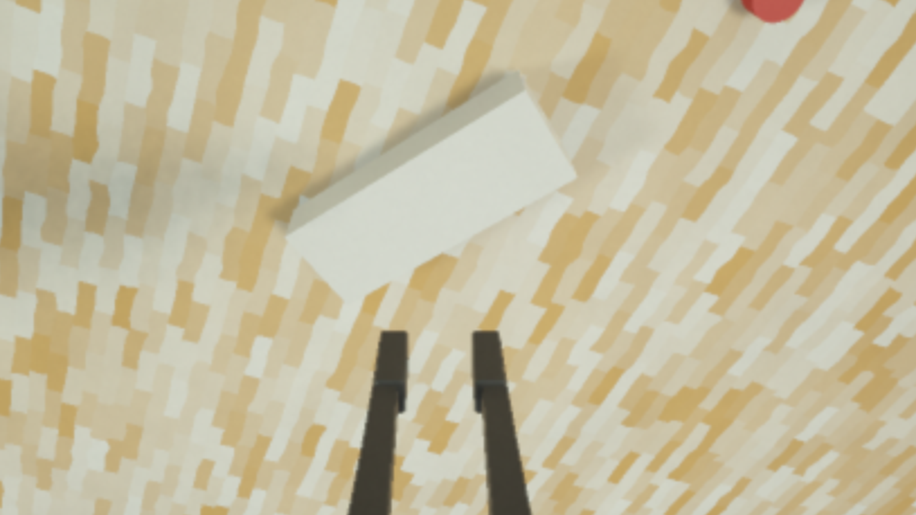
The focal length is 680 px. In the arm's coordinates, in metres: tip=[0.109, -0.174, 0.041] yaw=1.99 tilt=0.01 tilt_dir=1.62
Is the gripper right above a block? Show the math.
Block: at (433, 190)
Going straight down, the gripper lands at: (436, 168)
Offset right in the image ≈ -0.001 m
Offset up in the image ≈ -0.009 m
Image right, in the arm's axes = (cos(yaw), sin(yaw)) = (cos(1.99), sin(1.99)) = (-0.407, 0.913)
Image up, in the arm's axes = (-sin(yaw), cos(yaw)) = (-0.913, -0.407)
Move = offset right × image right + offset up × image up = -0.001 × (-0.407, 0.913) + (-0.009) × (-0.913, -0.407) = (0.009, 0.003) m
Goal = tip + move = (0.109, -0.174) + (0.009, 0.003) = (0.118, -0.171) m
Distance to move = √(0.009² + 0.003²) = 0.009 m
Lined up (within 0.02 m)? 0.009 < 0.02, so yes
